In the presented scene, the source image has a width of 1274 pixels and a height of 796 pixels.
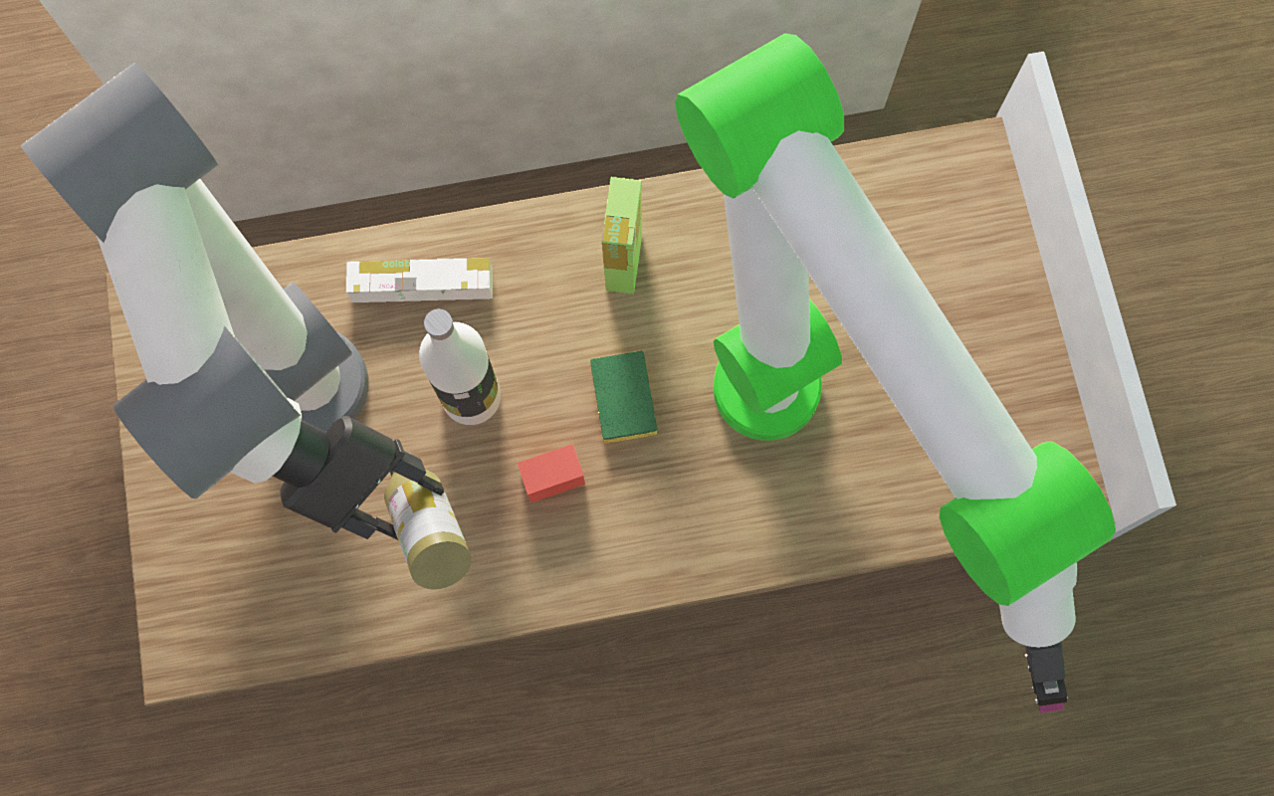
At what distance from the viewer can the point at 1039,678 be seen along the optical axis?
1357 mm

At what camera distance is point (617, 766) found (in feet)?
7.62

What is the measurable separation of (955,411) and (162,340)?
0.69 metres

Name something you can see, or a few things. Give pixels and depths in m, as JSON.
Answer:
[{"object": "box", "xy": [419, 280], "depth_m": 1.827}, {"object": "bottle", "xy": [427, 532], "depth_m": 1.366}]

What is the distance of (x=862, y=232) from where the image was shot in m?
1.23

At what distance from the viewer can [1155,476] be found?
5.385ft

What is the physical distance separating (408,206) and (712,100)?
1450 mm

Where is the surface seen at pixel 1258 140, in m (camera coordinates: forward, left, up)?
(2.609, -1.138, 0.471)

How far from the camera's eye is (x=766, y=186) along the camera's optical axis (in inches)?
49.10

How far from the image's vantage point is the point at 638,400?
1.80 meters

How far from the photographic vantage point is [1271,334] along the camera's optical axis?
2511 mm

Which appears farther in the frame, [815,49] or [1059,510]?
[815,49]

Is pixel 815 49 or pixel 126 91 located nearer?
pixel 126 91

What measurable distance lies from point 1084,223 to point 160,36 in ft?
4.13

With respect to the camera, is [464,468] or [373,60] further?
[373,60]

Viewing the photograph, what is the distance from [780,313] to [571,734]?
1.08 m

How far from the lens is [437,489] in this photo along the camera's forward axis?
1.42 m

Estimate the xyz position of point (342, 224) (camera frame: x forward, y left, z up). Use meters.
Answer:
(2.578, 0.532, 0.314)
